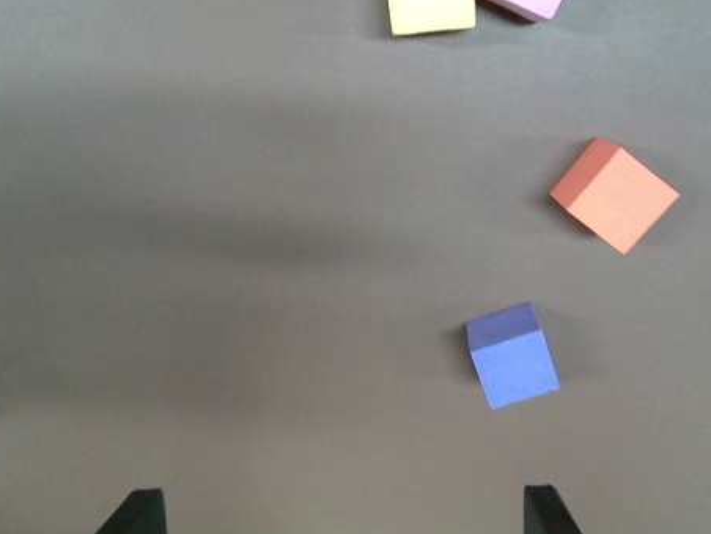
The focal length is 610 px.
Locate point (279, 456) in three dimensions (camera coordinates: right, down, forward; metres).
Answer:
(-0.078, 0.194, 0.628)

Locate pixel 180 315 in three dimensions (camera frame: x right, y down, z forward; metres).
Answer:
(-0.166, 0.046, 0.586)

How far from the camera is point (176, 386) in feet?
2.011

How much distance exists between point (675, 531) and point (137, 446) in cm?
56.7

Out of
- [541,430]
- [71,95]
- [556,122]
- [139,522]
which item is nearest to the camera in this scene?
[139,522]

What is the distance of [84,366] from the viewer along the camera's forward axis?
2.015 feet

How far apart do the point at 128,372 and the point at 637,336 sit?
0.490m

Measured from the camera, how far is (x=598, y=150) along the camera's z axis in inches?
18.48

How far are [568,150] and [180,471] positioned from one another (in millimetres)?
501

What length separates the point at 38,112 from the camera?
0.534 meters

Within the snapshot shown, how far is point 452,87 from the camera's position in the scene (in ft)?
1.609

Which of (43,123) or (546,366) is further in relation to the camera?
(43,123)

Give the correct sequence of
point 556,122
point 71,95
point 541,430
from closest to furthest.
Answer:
point 556,122
point 71,95
point 541,430

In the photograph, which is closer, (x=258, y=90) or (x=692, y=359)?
(x=258, y=90)

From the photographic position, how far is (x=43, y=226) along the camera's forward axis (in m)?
0.567

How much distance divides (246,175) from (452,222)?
0.183 metres

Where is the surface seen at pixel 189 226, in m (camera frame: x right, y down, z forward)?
(-0.148, -0.037, 0.554)

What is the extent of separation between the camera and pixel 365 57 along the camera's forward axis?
1.608ft

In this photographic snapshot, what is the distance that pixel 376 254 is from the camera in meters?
0.544

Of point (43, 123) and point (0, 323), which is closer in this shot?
point (43, 123)

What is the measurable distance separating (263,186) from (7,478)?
0.444 metres

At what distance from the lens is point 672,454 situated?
0.578m

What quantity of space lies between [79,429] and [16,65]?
0.356m
